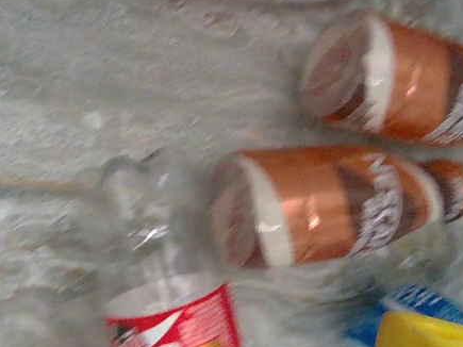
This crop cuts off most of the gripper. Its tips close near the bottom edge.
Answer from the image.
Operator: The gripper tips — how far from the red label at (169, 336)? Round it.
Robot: 8 cm.
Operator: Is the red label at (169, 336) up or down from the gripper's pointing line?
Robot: Down.
